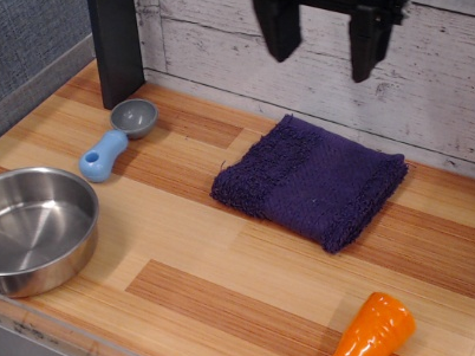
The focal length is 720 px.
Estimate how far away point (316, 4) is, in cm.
40.9
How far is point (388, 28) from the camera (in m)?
0.412
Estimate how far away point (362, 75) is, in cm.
41.7
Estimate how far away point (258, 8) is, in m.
0.422
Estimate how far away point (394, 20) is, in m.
0.388
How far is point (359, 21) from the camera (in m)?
0.389
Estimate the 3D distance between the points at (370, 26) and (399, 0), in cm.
2.1
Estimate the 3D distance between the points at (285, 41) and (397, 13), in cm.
8.5
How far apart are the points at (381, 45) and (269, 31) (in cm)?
6.7
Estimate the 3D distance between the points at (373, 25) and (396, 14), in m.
0.013
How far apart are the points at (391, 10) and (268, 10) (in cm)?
7.5
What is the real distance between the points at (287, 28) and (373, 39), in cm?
6.9
